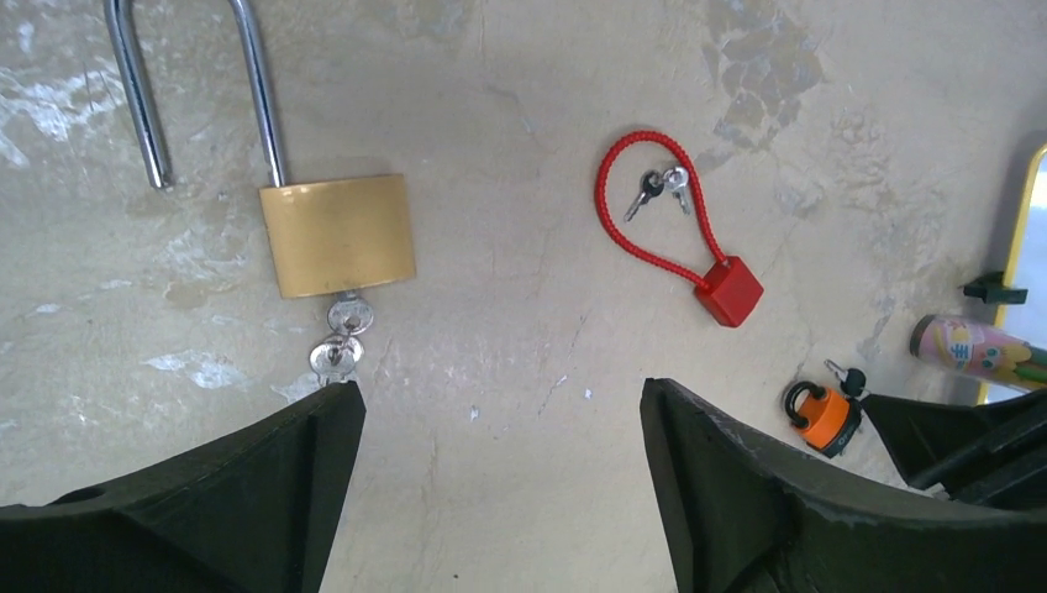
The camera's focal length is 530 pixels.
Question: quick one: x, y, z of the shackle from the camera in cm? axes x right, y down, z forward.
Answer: -13.7, -5.2, 19.2

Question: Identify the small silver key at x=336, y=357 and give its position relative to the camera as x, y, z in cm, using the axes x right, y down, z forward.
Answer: -9.0, 2.6, 24.4

